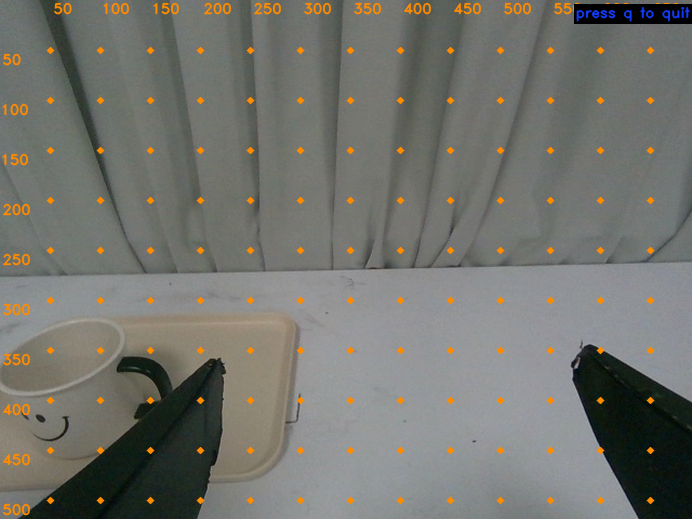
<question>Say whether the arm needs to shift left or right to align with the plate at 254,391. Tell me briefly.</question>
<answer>Looks like left.</answer>
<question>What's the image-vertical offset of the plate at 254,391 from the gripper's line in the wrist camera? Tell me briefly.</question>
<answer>269 mm down.</answer>
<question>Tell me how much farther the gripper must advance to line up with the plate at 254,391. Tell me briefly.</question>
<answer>Roughly 246 mm.</answer>
